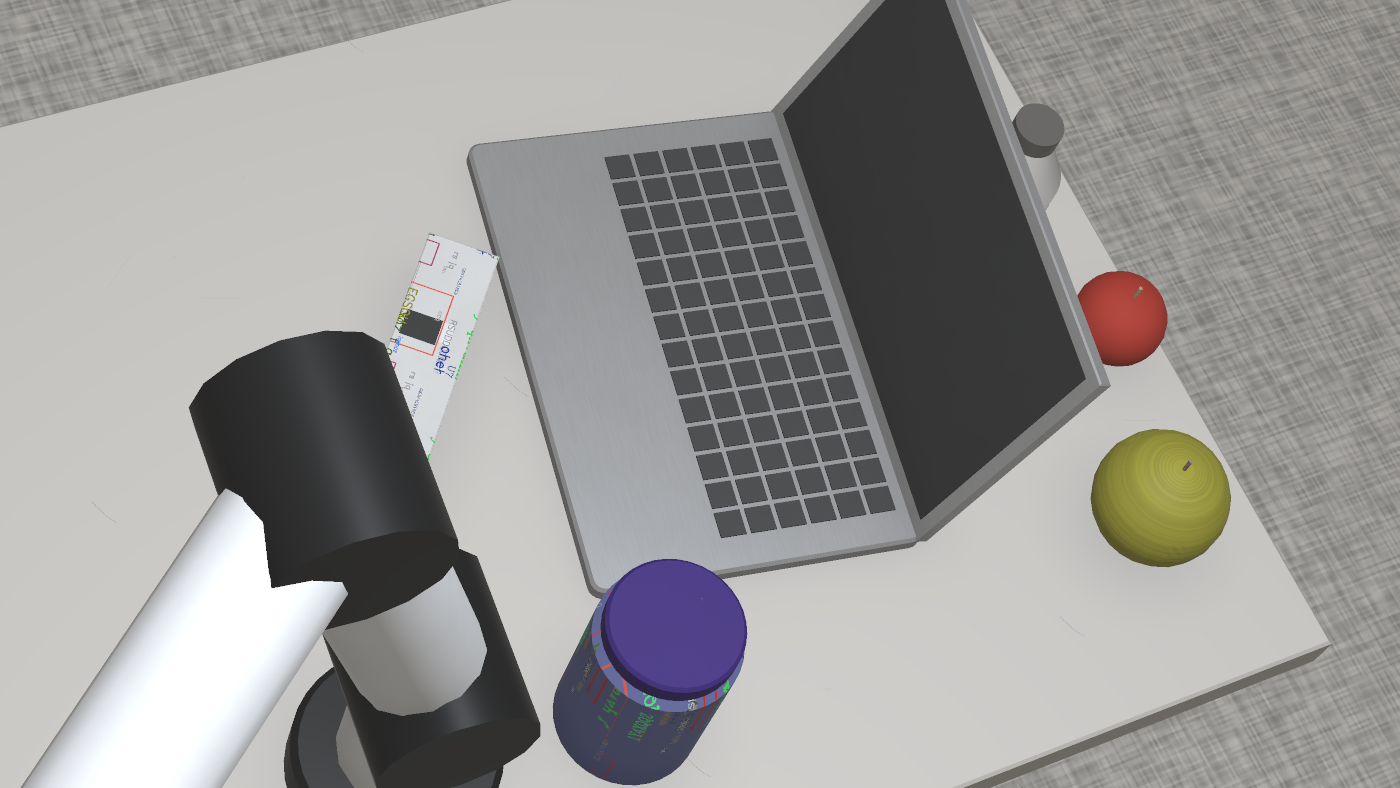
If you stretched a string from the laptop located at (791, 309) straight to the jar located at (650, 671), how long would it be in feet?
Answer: 1.1
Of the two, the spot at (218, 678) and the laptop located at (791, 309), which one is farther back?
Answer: laptop located at (791, 309)
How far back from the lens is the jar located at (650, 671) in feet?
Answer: 5.0
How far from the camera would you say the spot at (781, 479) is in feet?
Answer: 5.7
